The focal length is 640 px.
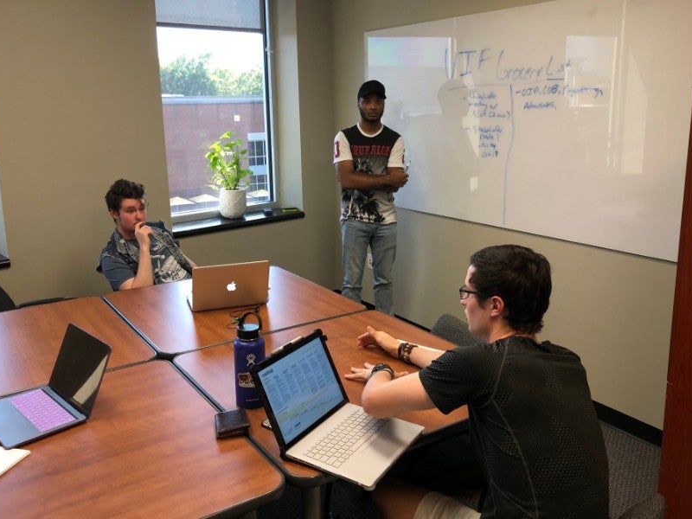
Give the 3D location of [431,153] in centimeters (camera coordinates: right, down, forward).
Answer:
(54, -67, 410)

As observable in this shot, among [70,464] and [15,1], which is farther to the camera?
[15,1]

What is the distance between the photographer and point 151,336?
2.42 meters

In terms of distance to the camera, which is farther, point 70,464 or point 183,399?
point 183,399

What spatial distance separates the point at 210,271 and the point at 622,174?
1956 millimetres

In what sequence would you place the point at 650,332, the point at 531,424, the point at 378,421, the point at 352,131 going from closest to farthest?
the point at 531,424 < the point at 378,421 < the point at 650,332 < the point at 352,131

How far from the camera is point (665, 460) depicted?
2446mm

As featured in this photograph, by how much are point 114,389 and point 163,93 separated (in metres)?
2.86

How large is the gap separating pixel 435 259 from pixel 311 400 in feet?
8.57

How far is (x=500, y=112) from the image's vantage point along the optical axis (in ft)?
11.7

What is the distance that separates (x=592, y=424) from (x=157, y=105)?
3352 millimetres

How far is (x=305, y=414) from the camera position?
169 cm

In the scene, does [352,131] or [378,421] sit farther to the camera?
[352,131]

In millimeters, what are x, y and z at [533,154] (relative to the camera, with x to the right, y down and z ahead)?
(999, -561, 3451)

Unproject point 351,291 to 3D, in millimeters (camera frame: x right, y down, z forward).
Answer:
(37, 216, 4294)

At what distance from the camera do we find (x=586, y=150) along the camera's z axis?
125 inches

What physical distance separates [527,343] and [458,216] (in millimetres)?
2465

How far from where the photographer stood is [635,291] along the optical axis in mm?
3076

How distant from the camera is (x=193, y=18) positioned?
4391 mm

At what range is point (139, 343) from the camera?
2356 millimetres

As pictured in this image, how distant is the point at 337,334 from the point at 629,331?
1575 millimetres

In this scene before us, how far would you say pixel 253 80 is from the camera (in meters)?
4.83

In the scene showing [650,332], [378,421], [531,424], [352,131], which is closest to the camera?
[531,424]
